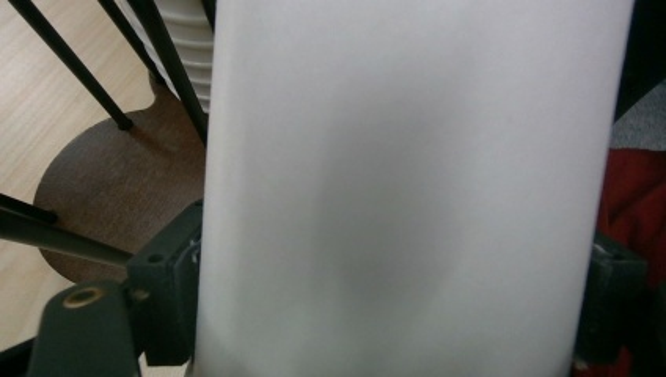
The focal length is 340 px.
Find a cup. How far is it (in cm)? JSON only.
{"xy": [409, 189], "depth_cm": 5.3}
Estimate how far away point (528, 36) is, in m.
0.051
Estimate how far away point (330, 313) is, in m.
0.057
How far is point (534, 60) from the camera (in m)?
0.051
